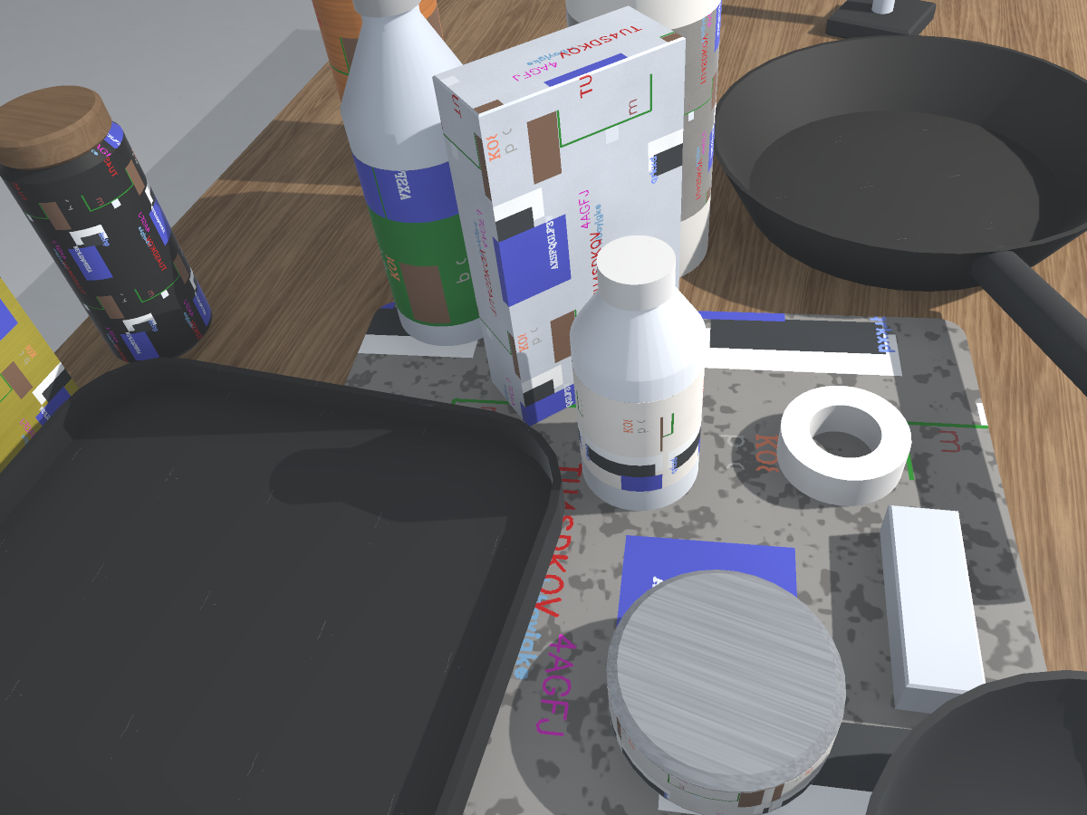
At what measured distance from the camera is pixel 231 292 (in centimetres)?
54.6

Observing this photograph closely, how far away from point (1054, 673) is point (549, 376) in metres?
0.241

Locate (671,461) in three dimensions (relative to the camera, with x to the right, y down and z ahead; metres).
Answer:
(0.056, 0.024, 0.382)

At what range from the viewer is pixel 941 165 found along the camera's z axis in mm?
559

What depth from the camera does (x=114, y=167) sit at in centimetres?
42.7

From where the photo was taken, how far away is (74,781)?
13.39 inches

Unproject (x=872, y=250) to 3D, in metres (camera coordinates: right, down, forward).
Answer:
(0.171, -0.082, 0.453)

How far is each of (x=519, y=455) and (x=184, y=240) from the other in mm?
312

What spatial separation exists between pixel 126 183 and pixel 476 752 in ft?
1.056

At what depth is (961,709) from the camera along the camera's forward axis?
0.284m

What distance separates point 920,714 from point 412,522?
228mm

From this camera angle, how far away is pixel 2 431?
45.4cm

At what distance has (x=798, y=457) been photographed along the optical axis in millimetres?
393

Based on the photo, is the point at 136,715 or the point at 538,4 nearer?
the point at 136,715

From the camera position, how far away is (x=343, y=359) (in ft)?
1.622

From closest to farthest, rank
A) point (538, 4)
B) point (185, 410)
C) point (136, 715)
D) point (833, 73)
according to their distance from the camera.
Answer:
1. point (136, 715)
2. point (185, 410)
3. point (833, 73)
4. point (538, 4)

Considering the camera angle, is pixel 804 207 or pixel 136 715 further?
pixel 804 207
